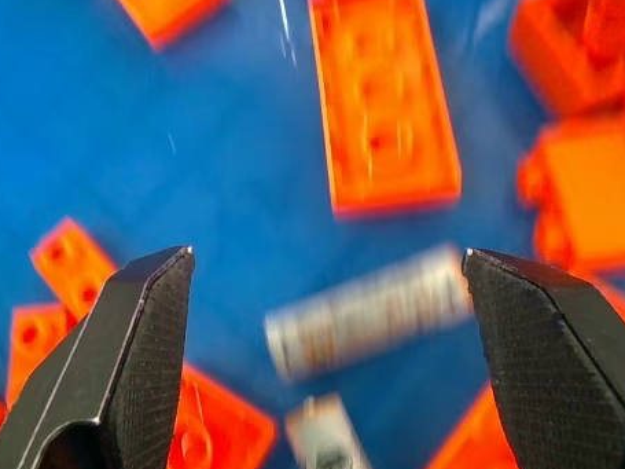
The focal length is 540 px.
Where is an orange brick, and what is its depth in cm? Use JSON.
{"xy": [385, 90], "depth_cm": 14.9}
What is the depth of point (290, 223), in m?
0.148
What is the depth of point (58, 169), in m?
0.172
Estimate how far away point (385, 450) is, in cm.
12.4
